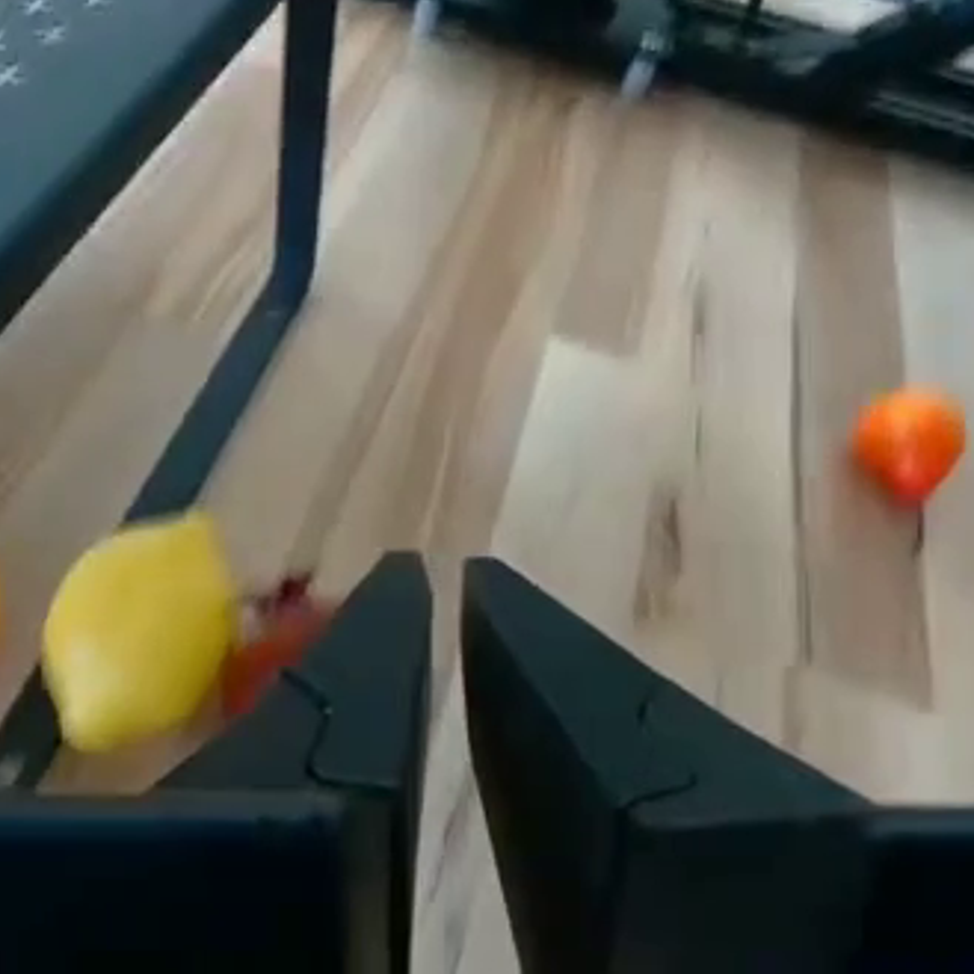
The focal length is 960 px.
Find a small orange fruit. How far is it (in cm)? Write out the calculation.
Location: (913, 427)
Opposite edges: (874, 478), (946, 395)
Size in the image = sqrt((946 - 874)^2 + (478 - 395)^2) = 110 px
True size ≈ 3.4 cm
Distance from the camera = focal length * true size / size in the image = 960 * 3.4 / 110 = 29.7 cm
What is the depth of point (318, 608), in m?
0.230
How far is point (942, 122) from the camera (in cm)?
45.2
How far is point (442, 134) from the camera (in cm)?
41.4
